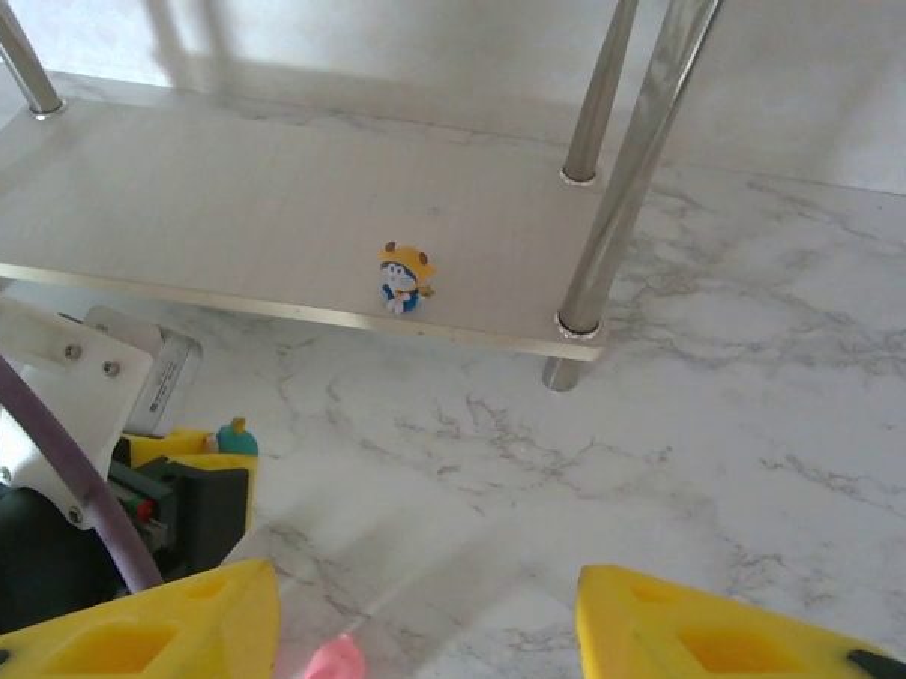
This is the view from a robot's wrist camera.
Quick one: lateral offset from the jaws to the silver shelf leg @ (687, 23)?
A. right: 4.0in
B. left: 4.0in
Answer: A
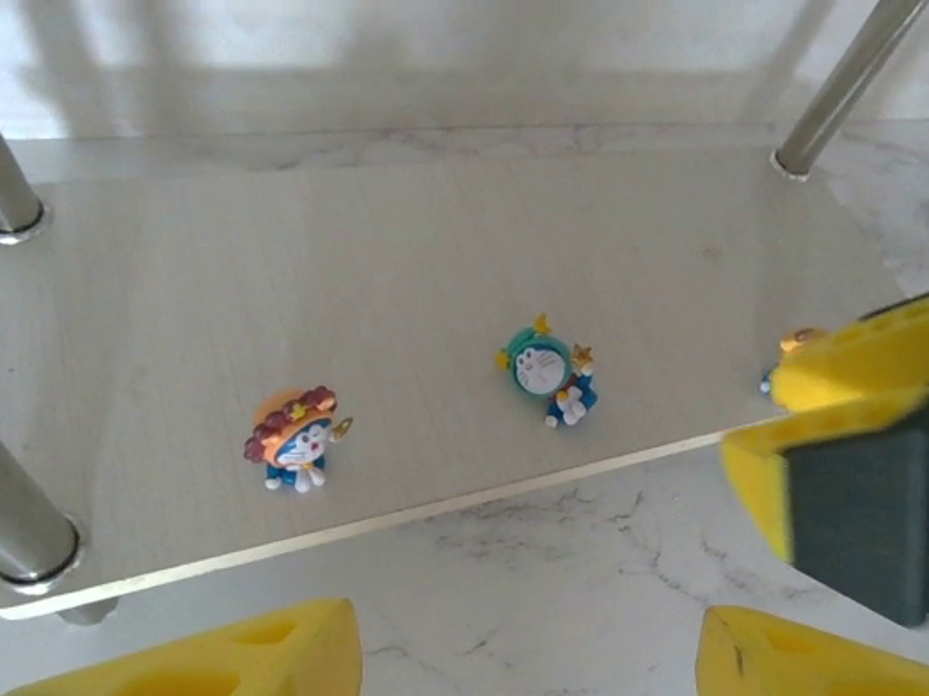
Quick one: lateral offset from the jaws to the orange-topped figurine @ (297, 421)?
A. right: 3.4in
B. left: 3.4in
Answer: B
